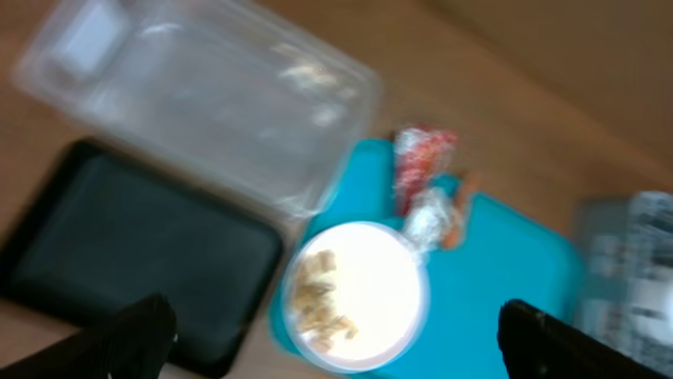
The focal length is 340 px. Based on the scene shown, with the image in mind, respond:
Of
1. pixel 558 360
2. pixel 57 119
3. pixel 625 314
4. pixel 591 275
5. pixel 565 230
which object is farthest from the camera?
pixel 565 230

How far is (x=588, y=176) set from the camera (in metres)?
0.591

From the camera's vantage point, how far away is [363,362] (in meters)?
0.441

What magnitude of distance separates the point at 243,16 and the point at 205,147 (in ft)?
0.540

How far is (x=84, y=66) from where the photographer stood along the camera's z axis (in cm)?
37.5

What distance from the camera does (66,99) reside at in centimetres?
34.4

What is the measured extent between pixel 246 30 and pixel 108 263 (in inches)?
12.64

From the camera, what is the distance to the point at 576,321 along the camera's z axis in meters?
0.507

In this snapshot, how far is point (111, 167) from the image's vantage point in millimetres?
409

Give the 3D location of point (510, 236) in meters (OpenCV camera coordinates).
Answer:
(0.272, 0.071, 0.532)

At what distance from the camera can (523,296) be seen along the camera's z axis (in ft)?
1.715

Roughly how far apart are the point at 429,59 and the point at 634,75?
30.4cm

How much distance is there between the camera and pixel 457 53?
0.560 meters

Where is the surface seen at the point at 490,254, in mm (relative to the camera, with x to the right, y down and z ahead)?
(234, 97, 519)

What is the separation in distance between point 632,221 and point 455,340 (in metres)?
0.303

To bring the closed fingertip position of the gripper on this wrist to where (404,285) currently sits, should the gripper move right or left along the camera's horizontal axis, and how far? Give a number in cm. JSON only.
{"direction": "right", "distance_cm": 9.3}

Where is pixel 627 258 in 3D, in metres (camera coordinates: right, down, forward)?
(0.406, 0.094, 0.472)

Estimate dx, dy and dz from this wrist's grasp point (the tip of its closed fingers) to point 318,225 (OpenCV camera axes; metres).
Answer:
(-0.025, 0.013, 0.363)

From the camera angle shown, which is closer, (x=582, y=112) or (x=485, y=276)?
(x=485, y=276)

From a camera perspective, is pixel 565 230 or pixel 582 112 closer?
pixel 565 230

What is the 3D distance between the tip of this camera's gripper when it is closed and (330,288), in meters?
0.355

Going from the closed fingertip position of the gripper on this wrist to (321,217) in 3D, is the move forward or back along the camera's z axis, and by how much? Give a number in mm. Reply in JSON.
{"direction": "forward", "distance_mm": 365}

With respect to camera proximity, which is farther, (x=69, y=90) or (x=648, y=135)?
(x=648, y=135)

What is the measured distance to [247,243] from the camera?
17.09 inches

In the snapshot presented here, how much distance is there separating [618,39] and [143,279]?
70.0 centimetres

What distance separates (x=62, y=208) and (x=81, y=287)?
0.093 meters

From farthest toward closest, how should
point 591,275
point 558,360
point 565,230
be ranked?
point 565,230
point 591,275
point 558,360
